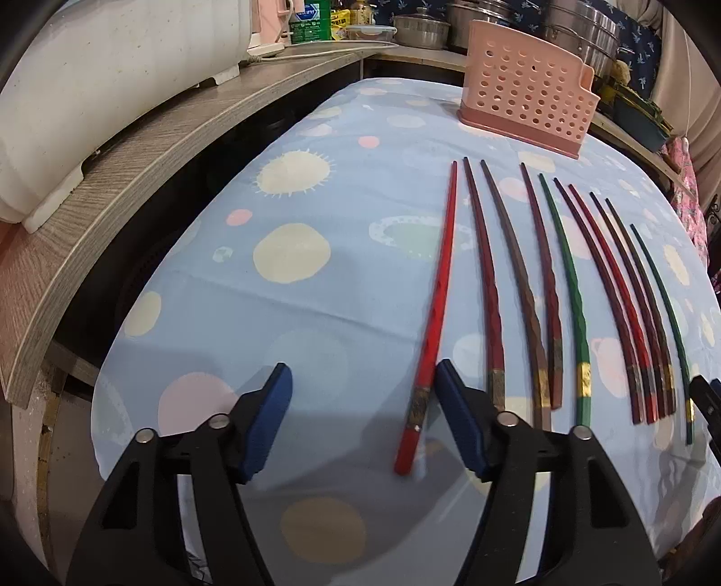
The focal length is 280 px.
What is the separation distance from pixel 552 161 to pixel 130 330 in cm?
43.0

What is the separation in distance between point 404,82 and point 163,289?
1.657 feet

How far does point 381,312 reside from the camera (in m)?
0.140

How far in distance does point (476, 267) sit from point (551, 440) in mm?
112

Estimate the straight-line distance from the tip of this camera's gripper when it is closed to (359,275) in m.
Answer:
0.049

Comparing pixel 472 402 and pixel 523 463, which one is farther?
pixel 472 402

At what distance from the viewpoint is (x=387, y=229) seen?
17.2 centimetres

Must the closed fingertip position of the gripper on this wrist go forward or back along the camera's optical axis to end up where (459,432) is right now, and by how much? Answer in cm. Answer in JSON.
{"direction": "back", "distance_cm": 4.7}

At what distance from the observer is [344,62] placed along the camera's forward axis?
0.310 m

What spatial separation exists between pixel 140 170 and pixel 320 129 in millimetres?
192

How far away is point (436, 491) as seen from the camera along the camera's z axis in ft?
0.299

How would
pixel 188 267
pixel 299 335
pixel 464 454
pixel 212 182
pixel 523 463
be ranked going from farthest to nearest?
pixel 212 182 > pixel 188 267 > pixel 299 335 > pixel 464 454 > pixel 523 463

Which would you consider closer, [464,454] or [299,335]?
[464,454]

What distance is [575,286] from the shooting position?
0.473 ft

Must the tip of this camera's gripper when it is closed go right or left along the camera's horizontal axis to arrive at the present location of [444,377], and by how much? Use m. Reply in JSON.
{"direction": "right", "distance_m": 0.034}

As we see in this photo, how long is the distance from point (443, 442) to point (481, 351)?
0.049m

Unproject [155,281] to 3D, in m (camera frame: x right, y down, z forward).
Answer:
(-0.141, -0.007, 0.151)

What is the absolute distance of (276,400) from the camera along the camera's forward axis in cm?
9.5

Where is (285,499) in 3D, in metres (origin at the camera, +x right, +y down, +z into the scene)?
(-0.032, 0.087, 0.089)

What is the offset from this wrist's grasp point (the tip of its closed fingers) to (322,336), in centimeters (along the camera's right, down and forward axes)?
(-1.9, -1.3, 0.2)

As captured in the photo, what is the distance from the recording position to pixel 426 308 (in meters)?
0.141

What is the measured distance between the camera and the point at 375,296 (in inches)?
5.70

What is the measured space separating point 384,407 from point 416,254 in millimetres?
89

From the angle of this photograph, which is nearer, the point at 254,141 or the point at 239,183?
the point at 239,183

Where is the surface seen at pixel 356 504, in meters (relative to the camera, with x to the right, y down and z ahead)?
(-0.002, 0.087, 0.089)

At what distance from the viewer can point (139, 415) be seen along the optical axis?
0.102 metres

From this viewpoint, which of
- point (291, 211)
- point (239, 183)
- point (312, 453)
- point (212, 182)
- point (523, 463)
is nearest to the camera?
point (523, 463)
